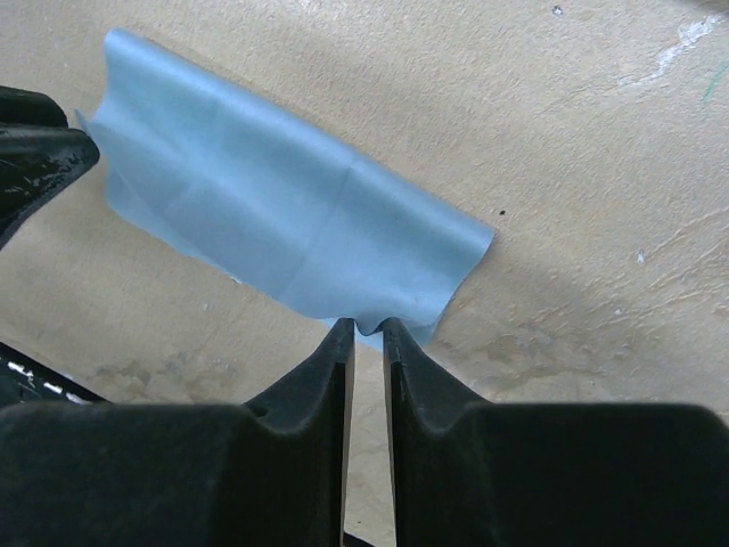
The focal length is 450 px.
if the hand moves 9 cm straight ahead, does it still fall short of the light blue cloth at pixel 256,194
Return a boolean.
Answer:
false
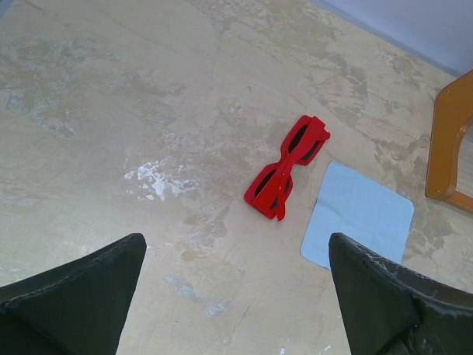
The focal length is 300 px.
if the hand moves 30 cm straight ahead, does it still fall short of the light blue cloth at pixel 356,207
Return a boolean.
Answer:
false
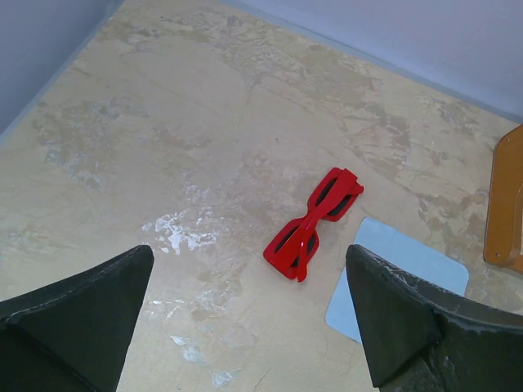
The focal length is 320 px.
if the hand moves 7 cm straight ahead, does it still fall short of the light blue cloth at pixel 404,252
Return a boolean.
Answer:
true
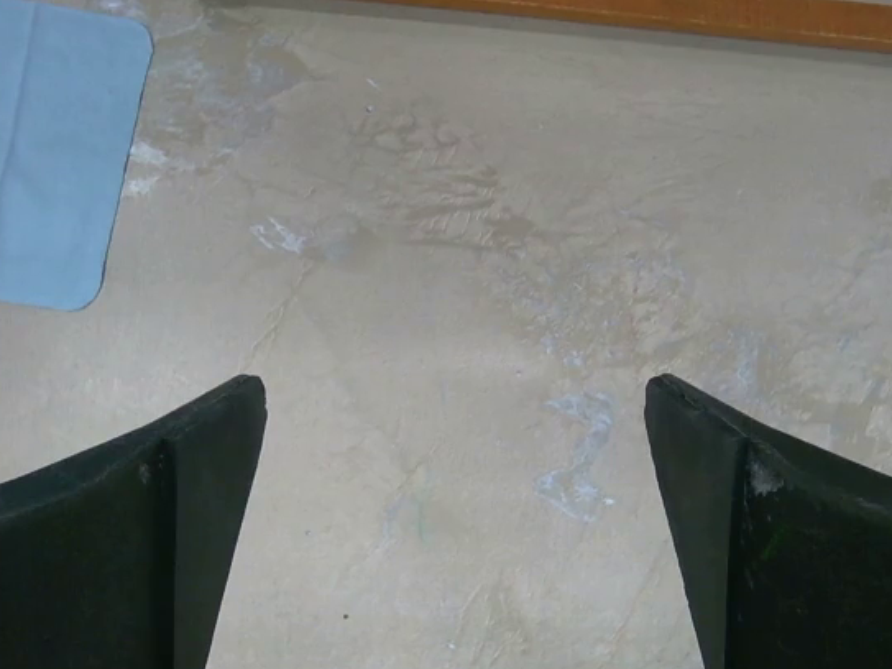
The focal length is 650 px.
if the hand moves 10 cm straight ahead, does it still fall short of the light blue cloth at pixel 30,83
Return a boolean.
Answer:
true
